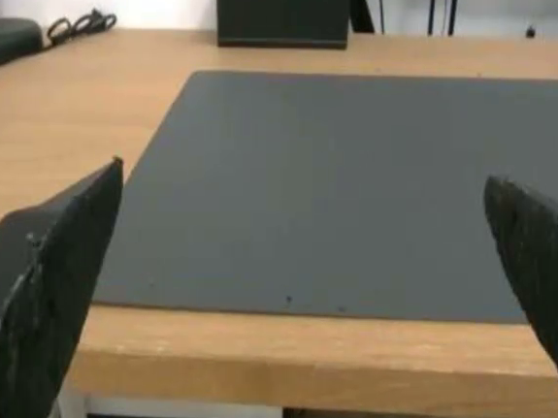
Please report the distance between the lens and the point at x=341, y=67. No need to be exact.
25 inches or so.
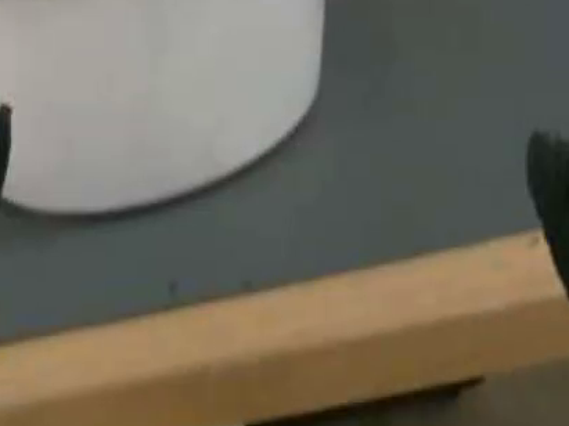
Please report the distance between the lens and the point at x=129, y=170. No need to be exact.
11 inches or so.
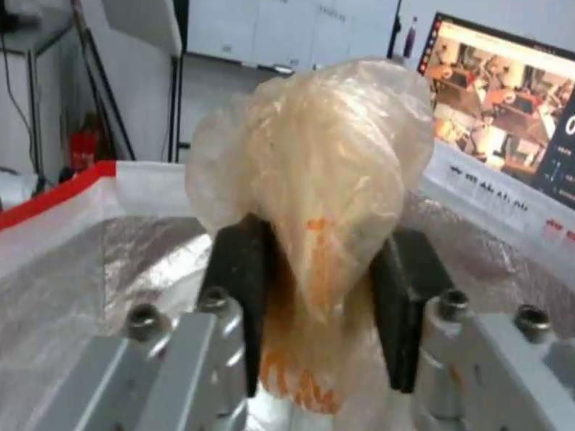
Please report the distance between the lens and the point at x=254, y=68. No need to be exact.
106 inches or so.
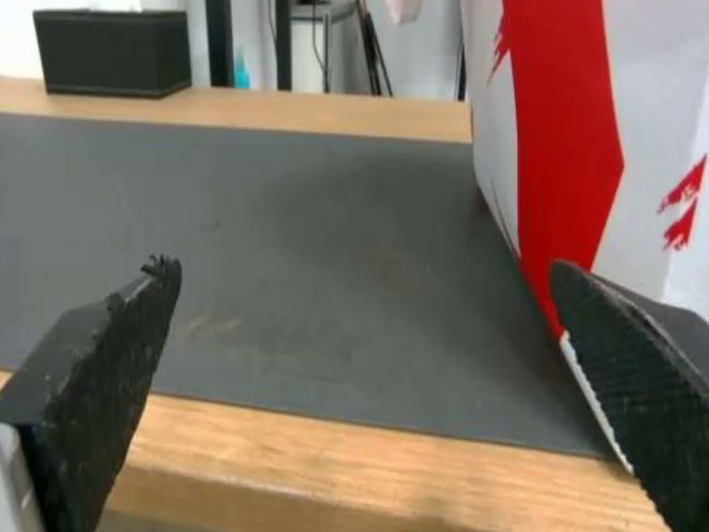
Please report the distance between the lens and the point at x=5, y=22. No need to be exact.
32 inches or so.
